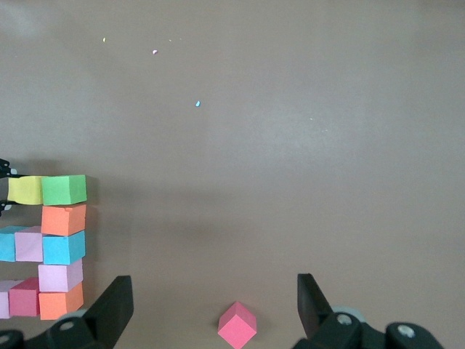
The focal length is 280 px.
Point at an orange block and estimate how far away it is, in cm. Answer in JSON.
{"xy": [55, 305], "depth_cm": 60.0}
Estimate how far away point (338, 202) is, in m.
0.62
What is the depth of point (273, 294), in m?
0.64
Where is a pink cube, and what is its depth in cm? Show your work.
Location: (27, 239)
Opposite edges: (27, 228), (29, 261)
Size in pixels = sqrt((29 - 27)^2 + (261 - 228)^2) = 33 px
True size ≈ 7.0 cm
Depth = focal length * true size / size in pixels = 280 * 7.0 / 33 = 59.4 cm
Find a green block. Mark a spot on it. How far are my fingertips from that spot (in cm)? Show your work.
Where the fingertips would meet: pixel (215, 278), depth ≈ 16.4 cm
Green block: pixel (60, 189), depth ≈ 58.0 cm
Ahead = object depth - fingertip depth = 58.0 - 16.4 = 41.6 cm
Right of the fingertips ≈ -35.0 cm
Down from the fingertips ≈ -3.1 cm
Distance = sqrt(ahead^2 + right^2 + down^2) = sqrt(41.6^2 + (-35.0)^2 + (-3.1)^2) = 54.5 cm
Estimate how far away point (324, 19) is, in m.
0.59
